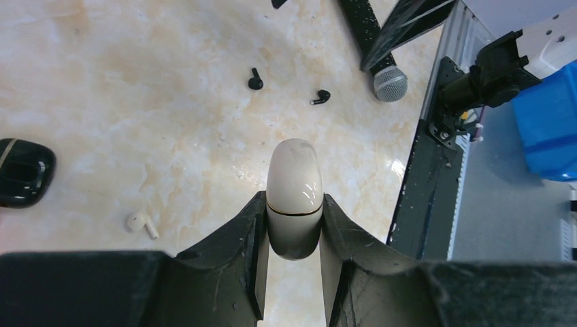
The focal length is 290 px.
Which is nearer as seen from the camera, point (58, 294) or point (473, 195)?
point (58, 294)

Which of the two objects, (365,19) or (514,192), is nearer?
(365,19)

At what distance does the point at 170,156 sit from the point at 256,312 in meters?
0.243

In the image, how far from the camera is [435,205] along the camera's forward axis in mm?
476

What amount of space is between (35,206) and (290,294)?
10.03 inches

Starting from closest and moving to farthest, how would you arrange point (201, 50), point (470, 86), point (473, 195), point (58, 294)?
1. point (58, 294)
2. point (201, 50)
3. point (470, 86)
4. point (473, 195)

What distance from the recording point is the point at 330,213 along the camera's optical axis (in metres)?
0.110

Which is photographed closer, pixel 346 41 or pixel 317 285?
pixel 317 285

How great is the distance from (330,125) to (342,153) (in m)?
0.044

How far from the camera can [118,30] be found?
11.98 inches

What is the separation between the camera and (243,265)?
0.238ft

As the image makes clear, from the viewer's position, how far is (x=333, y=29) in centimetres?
46.0

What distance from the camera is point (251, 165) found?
1.122 feet

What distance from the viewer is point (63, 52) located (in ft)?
0.904

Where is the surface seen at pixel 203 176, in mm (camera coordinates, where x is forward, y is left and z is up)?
(312, 96, -14)

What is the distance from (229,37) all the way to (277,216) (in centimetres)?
32.3

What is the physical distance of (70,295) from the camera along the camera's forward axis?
3.2cm

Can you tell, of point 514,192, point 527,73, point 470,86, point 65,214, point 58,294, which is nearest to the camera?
point 58,294

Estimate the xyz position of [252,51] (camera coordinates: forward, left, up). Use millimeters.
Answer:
(379, 52, 144)

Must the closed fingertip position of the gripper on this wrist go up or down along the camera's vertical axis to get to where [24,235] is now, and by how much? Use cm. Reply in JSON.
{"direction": "down", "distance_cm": 3.8}

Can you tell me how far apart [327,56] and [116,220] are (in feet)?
1.140

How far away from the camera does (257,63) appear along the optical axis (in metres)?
0.378

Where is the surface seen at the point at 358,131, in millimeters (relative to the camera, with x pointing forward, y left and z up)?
(436, -97, 47)

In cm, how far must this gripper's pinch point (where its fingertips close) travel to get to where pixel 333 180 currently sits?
25.0

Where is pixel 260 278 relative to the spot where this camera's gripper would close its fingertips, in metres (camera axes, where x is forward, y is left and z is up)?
(-0.047, 0.011, -0.021)

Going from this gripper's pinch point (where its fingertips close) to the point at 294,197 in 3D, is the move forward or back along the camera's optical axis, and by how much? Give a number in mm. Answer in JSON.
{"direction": "back", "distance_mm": 43}

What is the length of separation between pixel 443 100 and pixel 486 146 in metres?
0.151
